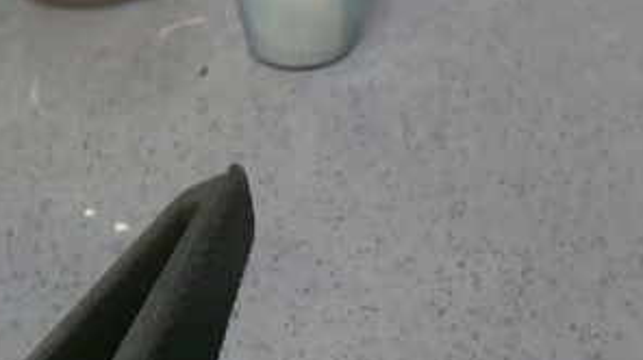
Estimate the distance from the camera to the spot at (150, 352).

3.3 inches.

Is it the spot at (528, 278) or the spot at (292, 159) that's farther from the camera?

The spot at (292, 159).

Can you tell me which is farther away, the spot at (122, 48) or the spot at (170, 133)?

The spot at (122, 48).

